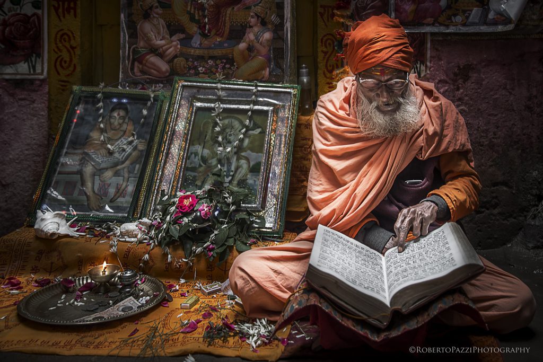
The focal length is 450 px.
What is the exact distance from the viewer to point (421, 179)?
2611 millimetres

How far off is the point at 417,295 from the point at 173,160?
8.05 ft

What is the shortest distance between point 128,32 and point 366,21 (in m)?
2.61

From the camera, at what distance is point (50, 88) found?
4.25m

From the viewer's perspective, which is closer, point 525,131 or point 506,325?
point 506,325

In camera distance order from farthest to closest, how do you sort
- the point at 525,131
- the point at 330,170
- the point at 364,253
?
the point at 525,131 → the point at 330,170 → the point at 364,253

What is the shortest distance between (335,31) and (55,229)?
110 inches

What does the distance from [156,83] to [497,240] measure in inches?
135

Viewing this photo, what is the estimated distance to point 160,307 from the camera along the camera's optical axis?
2.94 m

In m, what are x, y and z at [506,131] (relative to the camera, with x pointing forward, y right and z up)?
(3.88, 2.01, 0.43)

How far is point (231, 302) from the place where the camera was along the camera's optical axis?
2986mm

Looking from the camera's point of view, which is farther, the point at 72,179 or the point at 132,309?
the point at 72,179

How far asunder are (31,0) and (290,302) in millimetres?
3747

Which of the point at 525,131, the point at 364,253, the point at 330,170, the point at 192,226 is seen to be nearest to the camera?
the point at 364,253

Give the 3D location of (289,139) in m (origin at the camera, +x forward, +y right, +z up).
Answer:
(3.77, 0.15, 0.34)

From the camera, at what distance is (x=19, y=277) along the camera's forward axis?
3352 mm

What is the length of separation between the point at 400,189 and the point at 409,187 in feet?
0.18

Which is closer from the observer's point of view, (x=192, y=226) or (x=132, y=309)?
(x=132, y=309)

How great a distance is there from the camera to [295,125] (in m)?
3.81

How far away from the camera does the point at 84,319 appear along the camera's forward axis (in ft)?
8.68

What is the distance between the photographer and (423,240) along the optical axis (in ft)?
7.29

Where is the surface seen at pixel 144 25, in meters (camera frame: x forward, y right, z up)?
(4.26, -1.19, 1.46)

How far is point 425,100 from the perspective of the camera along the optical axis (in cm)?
264
